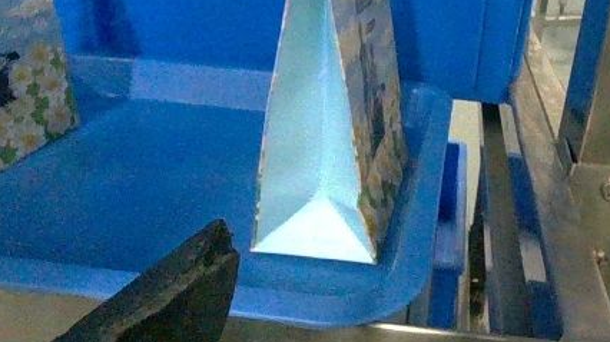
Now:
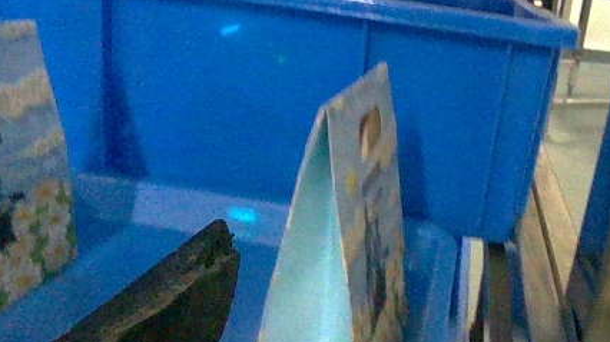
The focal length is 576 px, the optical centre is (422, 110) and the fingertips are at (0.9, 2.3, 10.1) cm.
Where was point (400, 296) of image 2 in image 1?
[398, 138]
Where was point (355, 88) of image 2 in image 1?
out of view
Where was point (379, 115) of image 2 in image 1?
out of view
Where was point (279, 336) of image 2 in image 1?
[282, 146]
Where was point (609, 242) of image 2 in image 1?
[598, 70]
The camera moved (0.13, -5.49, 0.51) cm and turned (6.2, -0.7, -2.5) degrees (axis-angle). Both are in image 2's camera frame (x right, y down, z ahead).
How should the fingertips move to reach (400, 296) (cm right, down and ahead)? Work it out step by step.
In image 1: (398, 138)
Lens distortion: small
With the camera's turn undone = (398, 138) rotated by (-6.2, 0.7, 2.5) degrees = (402, 200)
Shift in y = 200 - 296 = -96 px
Pixels from centre = 200 - 110 = 90 px
Depth = (focal length · move down - pixels from centre · move ahead) / shift = (576 · (-5.49) - 90 · 0.51) / (-96) = (-3162.24 - 45.9) / (-96) = -3208.14 / (-96) = 33.4 cm
Right of the camera = (x - centre x) · depth / focal length = (400 - 422) · 33.4 / 576 = -1.3 cm
Down from the camera = (y - centre y) · depth / focal length = (296 - 110) · 33.4 / 576 = 10.8 cm
Offset = (right, down, depth) - fingertips = (-1.3, 10.8, 33.4) - (0.9, 2.3, 10.1) = (-2.2, 8.5, 23.3) cm
Would closing now pinch that exact spot? no
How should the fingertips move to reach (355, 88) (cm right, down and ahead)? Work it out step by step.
In image 1: out of view, so can't triangulate
Depth by eye ≈ 24.5 cm
Right of the camera = (x - centre x) · depth / focal length = (355 - 422) · 24.5 / 576 = -2.8 cm
Down from the camera = (y - centre y) · depth / focal length = (88 - 110) · 24.5 / 576 = -0.9 cm
Offset = (right, down, depth) - fingertips = (-2.8, -0.9, 24.5) - (0.9, 2.3, 10.1) = (-3.7, -3.2, 14.4) cm
Would closing now pinch that exact spot? no
